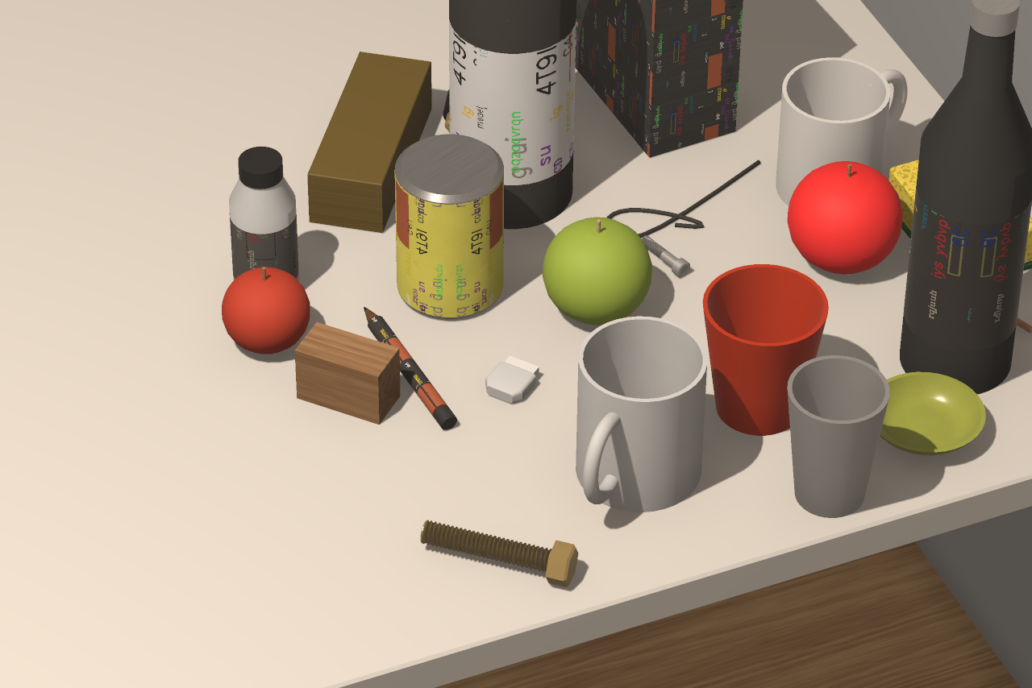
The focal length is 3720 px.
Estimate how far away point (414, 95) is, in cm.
267.8
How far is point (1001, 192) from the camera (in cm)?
239.1
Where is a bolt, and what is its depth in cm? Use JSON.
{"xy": [667, 257], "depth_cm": 259.9}
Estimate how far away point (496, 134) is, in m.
2.581
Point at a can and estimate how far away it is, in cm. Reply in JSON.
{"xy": [449, 225], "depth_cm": 250.2}
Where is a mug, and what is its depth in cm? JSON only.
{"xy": [640, 414], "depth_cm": 236.3}
